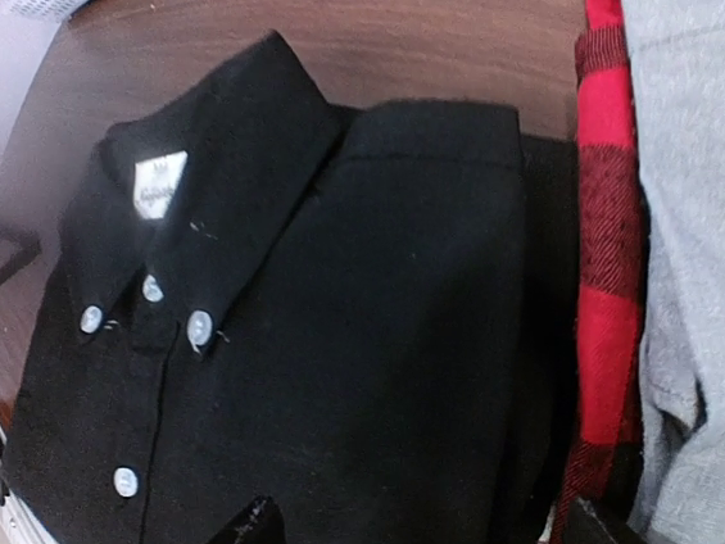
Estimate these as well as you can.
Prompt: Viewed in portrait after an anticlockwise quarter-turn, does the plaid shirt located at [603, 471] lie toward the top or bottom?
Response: Top

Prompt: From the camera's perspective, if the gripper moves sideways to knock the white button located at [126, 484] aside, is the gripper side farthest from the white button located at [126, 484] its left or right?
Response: Right

